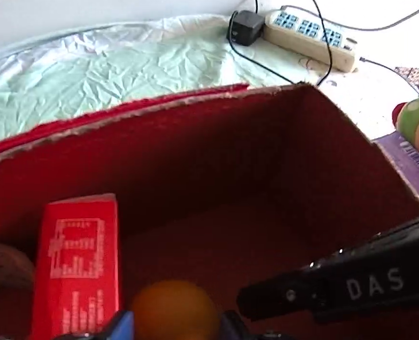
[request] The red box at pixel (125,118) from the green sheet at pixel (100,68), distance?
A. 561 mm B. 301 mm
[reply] B.
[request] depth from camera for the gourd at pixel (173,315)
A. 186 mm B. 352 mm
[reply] A.
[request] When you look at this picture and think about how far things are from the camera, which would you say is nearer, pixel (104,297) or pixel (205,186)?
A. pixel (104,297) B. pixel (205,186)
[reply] A.
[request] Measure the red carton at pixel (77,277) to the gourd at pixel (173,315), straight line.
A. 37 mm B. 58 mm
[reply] B.
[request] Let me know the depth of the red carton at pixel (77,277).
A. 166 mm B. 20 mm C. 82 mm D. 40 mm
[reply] A.
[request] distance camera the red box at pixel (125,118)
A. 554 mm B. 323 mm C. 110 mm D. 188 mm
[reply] D.
